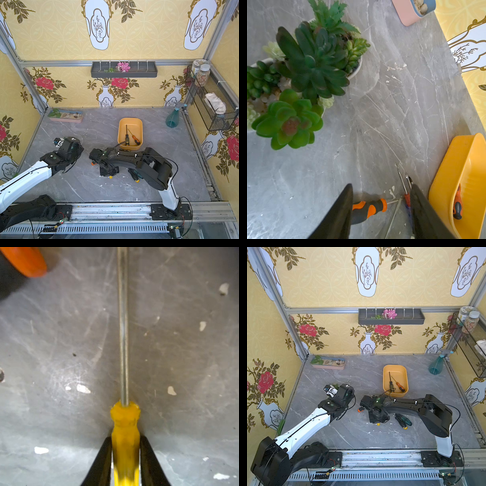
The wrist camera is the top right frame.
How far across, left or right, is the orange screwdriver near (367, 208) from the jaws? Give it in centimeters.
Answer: 1.9 centimeters left
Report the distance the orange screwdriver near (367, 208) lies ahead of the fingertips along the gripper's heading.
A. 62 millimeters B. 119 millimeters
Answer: A
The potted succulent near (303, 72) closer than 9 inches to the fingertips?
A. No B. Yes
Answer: B
